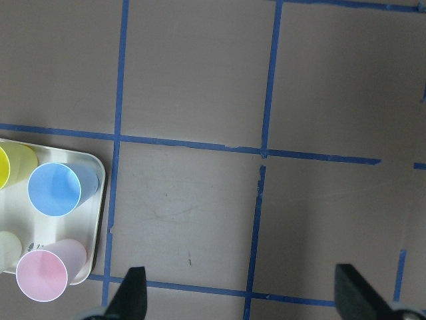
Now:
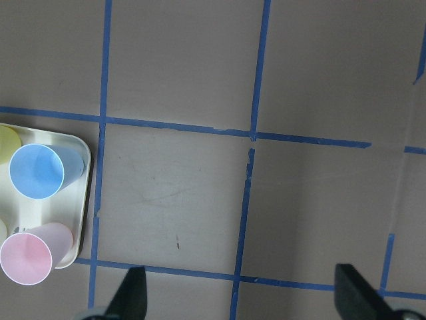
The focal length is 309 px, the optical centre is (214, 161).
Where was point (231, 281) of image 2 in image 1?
[243, 298]
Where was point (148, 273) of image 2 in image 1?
[160, 288]
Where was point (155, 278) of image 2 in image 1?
[167, 294]
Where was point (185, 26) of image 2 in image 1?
[197, 48]
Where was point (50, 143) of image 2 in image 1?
[66, 160]
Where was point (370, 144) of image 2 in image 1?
[379, 160]
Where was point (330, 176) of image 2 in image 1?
[340, 192]
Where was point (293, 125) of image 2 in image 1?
[303, 142]
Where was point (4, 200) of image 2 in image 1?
[20, 216]
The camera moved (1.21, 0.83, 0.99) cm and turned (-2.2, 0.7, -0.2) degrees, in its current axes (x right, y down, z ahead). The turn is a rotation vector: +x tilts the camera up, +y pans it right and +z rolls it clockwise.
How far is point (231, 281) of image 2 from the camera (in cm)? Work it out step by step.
Same point in image 1: (243, 298)
Lens distortion: small
Without the rotation = (243, 298) rotated by (2.2, -0.7, 0.2) degrees = (238, 284)
Shift in x = 238 - 231 = 7 px, too small to triangulate
Estimated depth ≈ 51.6 cm
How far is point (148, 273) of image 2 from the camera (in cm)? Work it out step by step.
Same point in image 1: (160, 288)
Lens distortion: small
Without the rotation = (160, 288) rotated by (2.2, -0.7, 0.2) degrees = (157, 274)
Shift in x = 157 - 148 = 9 px, too small to triangulate
Estimated depth ≈ 51.8 cm
